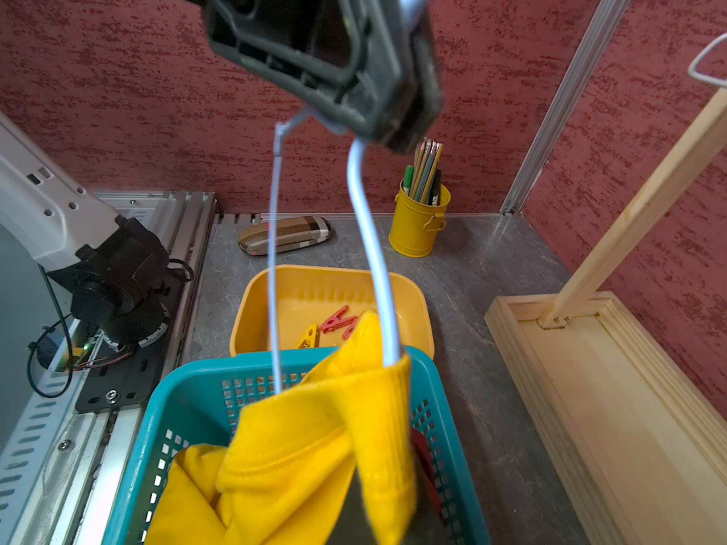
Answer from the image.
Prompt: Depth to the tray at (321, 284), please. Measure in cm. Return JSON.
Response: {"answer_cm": 46.7}

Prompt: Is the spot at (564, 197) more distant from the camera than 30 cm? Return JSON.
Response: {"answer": true}

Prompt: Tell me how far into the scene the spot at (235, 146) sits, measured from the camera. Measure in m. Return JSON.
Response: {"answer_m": 0.591}

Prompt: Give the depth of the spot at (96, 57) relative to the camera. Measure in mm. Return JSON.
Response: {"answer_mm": 473}

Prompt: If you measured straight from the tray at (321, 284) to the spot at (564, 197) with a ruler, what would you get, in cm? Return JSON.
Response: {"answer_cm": 57.3}

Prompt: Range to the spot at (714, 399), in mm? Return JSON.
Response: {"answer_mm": 419}

